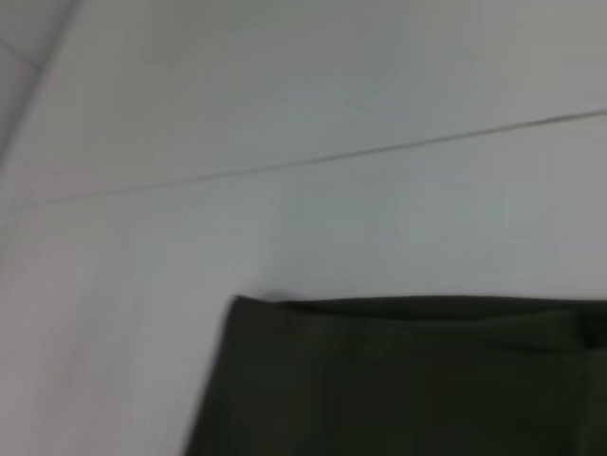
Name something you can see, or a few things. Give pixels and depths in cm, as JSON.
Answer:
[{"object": "shirt", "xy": [398, 380], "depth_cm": 30.7}]

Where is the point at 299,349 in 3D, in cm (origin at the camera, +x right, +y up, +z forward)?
(-0.6, -7.4, 35.4)

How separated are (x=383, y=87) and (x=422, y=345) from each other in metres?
0.198

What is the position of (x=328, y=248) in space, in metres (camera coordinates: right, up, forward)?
(0.013, -0.012, 0.377)

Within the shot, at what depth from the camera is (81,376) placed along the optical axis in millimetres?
461

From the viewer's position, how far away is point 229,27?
0.587 metres

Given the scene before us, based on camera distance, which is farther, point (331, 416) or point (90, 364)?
point (90, 364)

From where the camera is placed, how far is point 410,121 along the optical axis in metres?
0.389

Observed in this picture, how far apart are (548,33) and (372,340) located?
0.708 ft

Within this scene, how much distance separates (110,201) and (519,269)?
0.408m

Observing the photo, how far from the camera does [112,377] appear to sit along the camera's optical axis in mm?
438

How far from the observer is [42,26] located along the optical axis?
835 millimetres

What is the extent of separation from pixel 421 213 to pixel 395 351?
0.086 metres

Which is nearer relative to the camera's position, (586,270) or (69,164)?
(586,270)

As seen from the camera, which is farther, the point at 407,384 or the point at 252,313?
the point at 252,313

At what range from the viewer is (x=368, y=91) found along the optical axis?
42.5 cm

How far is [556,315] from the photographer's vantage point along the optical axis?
0.275 meters

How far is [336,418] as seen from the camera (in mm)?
318
